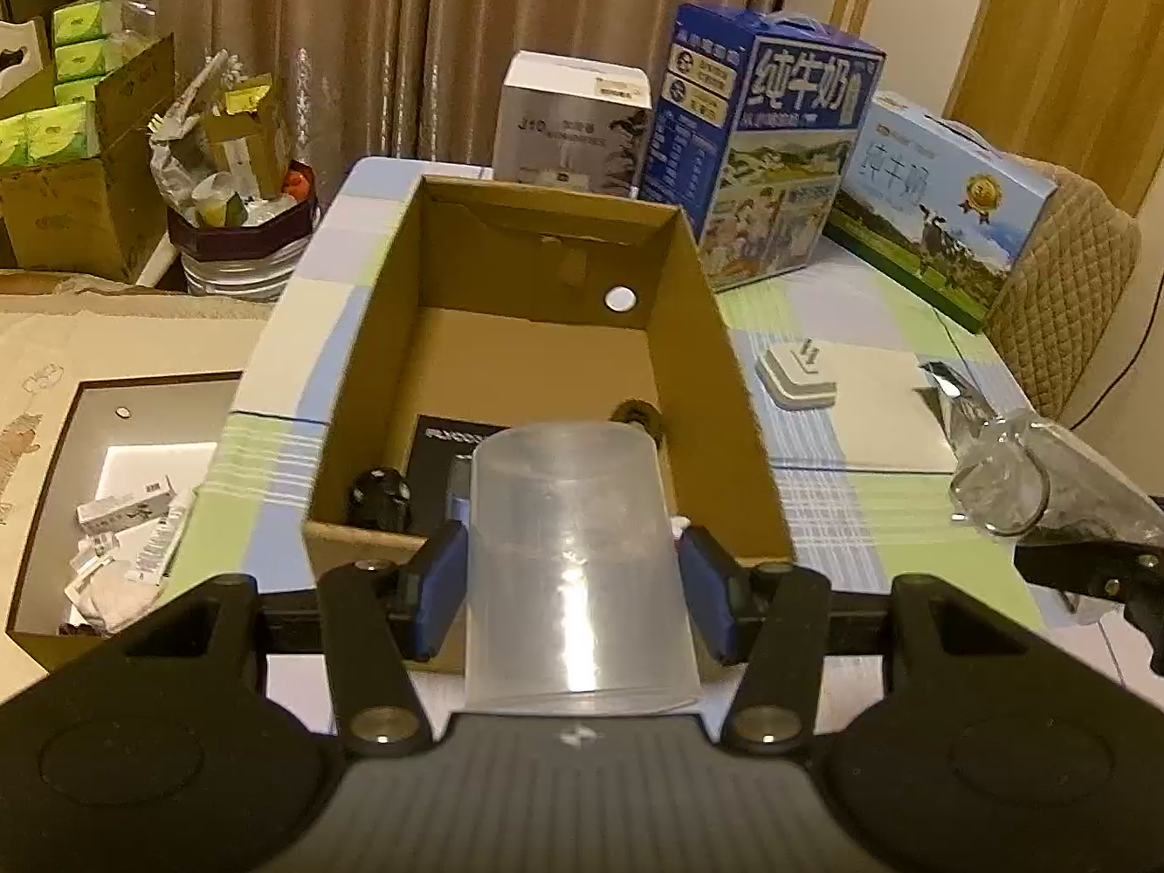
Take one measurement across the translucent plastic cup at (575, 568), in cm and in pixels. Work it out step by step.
Real size ≈ 4.4 cm
Opposite edges: (468, 568), (677, 568)
Size in pixels = 677 - 468 = 209 px
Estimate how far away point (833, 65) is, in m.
0.532
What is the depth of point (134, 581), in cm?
53.3
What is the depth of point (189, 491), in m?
0.657
